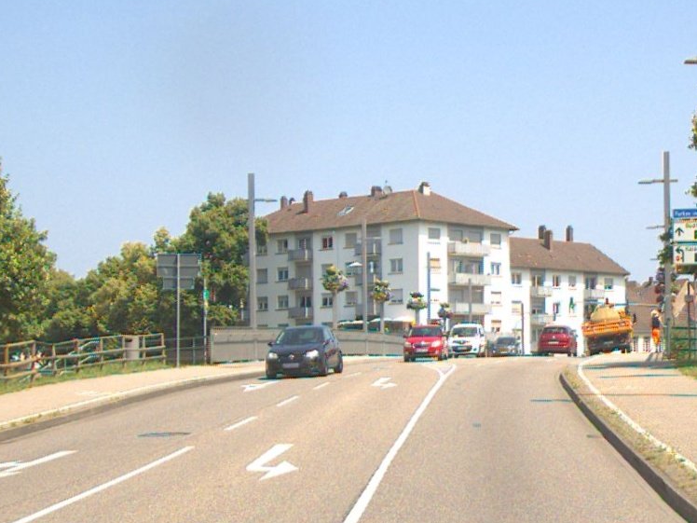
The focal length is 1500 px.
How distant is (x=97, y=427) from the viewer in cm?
2777

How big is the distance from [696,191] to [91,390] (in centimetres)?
1824

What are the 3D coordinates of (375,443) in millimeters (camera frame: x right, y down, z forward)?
(401, 2549, 22090)

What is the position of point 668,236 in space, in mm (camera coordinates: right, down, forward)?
(9579, -729, 44639)

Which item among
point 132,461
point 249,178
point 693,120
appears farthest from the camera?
point 249,178

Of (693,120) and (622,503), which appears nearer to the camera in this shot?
(622,503)

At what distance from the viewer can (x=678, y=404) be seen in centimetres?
2771

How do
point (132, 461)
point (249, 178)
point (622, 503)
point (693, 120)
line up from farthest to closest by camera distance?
point (249, 178) → point (693, 120) → point (132, 461) → point (622, 503)

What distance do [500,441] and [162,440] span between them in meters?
5.31

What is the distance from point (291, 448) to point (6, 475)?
402 cm

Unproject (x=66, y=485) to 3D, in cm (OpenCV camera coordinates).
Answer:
(-325, 248, 1765)

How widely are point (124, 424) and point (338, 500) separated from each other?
43.2 ft

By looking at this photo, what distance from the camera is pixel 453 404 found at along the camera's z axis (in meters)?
30.5

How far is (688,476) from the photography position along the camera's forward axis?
16.3m

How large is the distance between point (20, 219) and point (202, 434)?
59.8 ft

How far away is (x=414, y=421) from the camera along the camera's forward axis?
26.4 meters

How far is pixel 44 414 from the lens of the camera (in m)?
29.1

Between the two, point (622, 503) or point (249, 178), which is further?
point (249, 178)

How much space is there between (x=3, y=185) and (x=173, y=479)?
76.7 ft

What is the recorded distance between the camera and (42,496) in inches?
654

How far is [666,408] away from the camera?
26.9 metres

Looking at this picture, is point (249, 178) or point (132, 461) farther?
point (249, 178)

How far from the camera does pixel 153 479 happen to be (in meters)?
17.6
